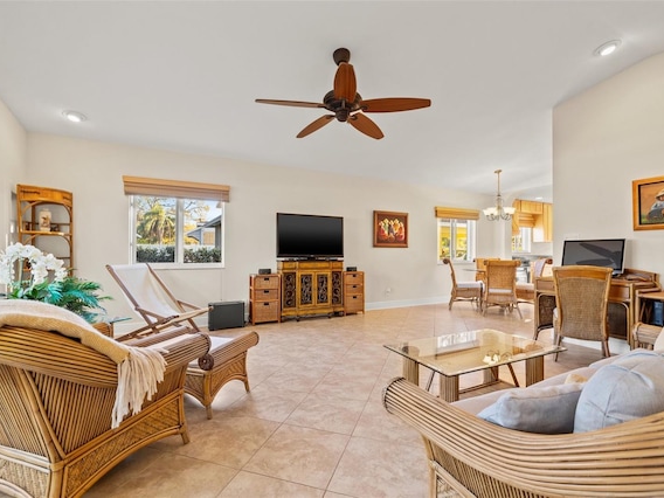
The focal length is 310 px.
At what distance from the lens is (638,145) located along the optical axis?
113 inches

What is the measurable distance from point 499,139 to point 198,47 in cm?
387

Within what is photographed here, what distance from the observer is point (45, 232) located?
3.38m

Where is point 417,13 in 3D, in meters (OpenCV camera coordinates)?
(0.59, -1.61, 2.09)

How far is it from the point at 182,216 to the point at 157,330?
7.15 ft

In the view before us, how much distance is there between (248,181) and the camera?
4.77 m

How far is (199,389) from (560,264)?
153 inches

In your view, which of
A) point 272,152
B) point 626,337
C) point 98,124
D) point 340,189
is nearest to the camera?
point 626,337

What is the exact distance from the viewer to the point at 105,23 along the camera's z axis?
2160 millimetres

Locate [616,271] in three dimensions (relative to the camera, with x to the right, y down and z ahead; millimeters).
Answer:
(2752, 221, 2881)

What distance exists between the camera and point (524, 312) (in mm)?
5377

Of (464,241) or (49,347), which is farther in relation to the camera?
(464,241)

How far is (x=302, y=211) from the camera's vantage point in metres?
5.16

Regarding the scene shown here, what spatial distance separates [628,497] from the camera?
493 mm

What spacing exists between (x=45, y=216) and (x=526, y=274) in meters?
9.05

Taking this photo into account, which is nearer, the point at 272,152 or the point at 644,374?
the point at 644,374

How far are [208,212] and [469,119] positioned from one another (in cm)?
373

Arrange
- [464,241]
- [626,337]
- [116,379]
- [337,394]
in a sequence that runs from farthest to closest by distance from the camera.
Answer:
[464,241] → [626,337] → [337,394] → [116,379]

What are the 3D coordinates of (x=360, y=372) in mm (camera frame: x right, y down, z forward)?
(256, 1072, 2683)

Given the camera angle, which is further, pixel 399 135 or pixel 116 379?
pixel 399 135

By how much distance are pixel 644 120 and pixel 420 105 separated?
234 centimetres

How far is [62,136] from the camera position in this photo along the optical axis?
3778 millimetres

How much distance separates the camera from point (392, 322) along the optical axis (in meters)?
4.65
